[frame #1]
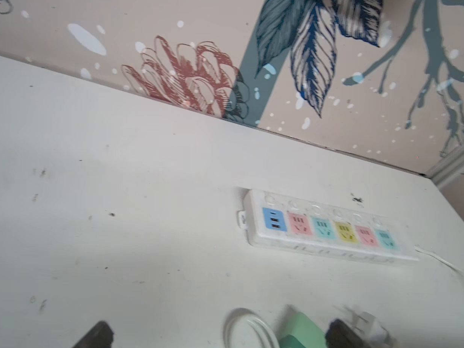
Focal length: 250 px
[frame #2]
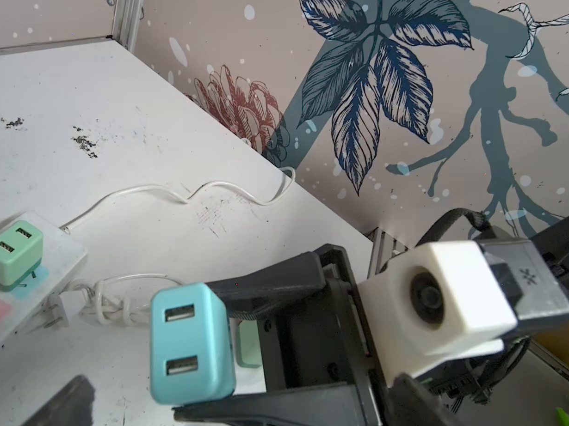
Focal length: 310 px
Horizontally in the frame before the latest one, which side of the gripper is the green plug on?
right
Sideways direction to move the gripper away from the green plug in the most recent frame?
right
